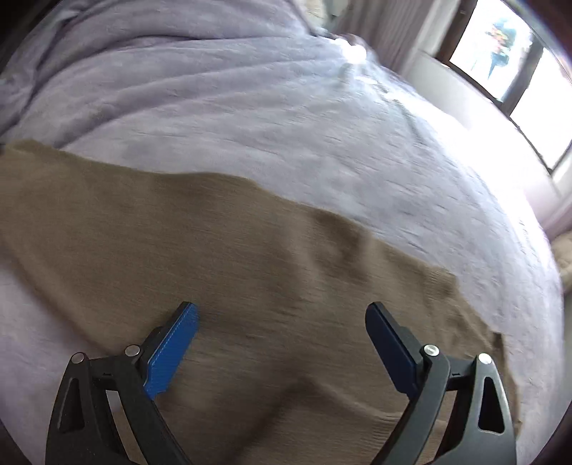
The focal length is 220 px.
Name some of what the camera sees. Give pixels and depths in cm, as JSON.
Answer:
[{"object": "olive-brown knitted sweater", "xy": [232, 258], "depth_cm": 12.2}, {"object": "lilac bedspread", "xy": [250, 107], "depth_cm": 24.1}]

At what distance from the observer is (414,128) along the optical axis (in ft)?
1.236

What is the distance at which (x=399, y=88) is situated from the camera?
0.679 metres

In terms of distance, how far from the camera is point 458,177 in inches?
11.98

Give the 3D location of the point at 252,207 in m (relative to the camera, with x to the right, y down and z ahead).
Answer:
(-0.018, -0.024, 0.140)

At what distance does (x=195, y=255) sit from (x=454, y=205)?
0.329 metres

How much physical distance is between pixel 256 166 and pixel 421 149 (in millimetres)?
328

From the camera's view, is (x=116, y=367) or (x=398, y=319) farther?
(x=398, y=319)

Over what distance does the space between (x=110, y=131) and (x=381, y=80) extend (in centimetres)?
92.1

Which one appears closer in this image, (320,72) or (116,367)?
(116,367)

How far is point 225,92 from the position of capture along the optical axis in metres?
0.251

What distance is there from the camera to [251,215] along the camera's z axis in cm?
13.7

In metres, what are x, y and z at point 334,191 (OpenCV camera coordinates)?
(0.049, -0.048, 0.191)

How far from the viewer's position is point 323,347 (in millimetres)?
107

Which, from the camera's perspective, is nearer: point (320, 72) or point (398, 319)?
point (398, 319)

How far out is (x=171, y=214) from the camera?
0.420ft

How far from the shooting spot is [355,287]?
13.0 cm

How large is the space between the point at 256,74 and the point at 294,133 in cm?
19.8
